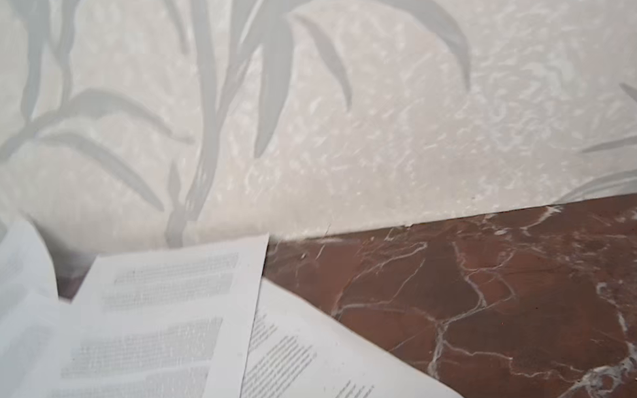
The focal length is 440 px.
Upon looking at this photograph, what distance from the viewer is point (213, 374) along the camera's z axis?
0.38m

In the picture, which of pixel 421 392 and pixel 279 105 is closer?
pixel 421 392

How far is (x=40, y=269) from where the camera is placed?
0.54m

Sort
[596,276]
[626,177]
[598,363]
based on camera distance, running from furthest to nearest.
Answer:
[626,177] → [596,276] → [598,363]

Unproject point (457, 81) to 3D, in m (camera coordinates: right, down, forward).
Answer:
(0.145, -0.111, 0.458)

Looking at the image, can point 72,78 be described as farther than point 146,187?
No

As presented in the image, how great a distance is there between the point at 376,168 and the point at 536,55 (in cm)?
19.7

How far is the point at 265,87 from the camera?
482 mm

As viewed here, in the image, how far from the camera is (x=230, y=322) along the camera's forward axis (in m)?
0.42

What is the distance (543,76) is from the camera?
44.5cm

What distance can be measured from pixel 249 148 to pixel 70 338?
24.9 centimetres

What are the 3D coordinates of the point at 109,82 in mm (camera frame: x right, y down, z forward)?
(-204, -104, 494)

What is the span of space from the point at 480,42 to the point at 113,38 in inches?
13.81

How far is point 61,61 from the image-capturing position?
48.7cm

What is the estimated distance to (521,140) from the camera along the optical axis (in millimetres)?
479

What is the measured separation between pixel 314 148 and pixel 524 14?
244 millimetres

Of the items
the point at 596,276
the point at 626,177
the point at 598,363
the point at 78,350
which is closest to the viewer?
the point at 598,363

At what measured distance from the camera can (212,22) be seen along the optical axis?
45.6cm

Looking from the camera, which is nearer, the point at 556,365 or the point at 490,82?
the point at 556,365

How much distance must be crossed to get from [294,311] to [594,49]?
381 millimetres

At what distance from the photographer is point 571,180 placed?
1.615ft

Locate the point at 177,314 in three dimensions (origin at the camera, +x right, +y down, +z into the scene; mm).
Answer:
(-135, 108, 444)

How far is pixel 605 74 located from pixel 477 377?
0.33 m
